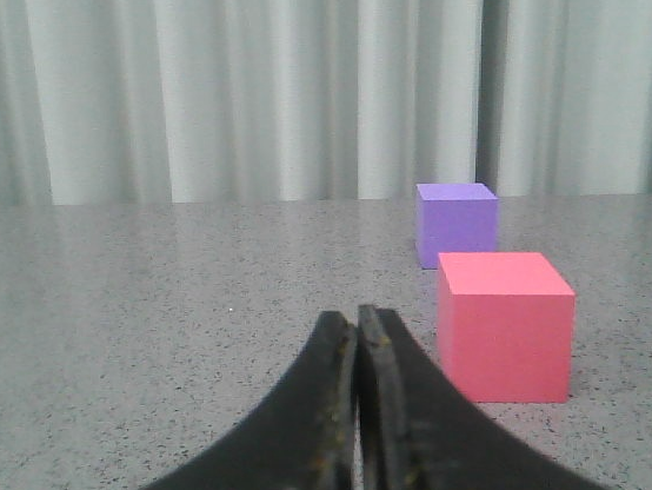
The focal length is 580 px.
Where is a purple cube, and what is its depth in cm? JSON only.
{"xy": [457, 213], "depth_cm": 47.2}
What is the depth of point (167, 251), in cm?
54.2
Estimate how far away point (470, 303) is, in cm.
28.5
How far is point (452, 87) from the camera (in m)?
0.697
